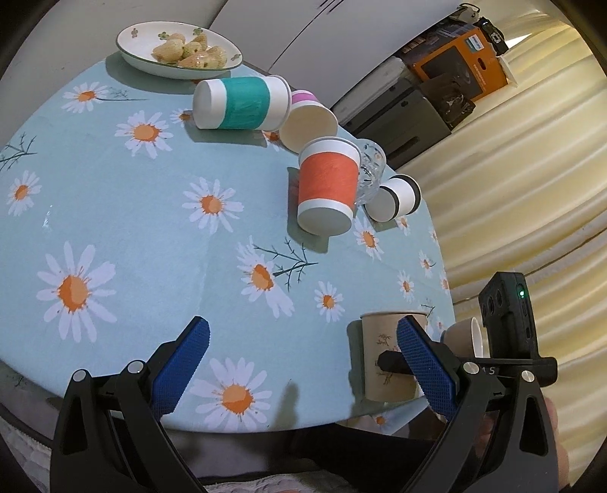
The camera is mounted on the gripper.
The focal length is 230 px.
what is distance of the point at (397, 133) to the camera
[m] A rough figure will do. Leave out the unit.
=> 1.03
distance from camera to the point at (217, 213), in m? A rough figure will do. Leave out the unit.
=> 0.19
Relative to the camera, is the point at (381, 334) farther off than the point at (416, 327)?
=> Yes
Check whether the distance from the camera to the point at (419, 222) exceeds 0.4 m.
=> Yes
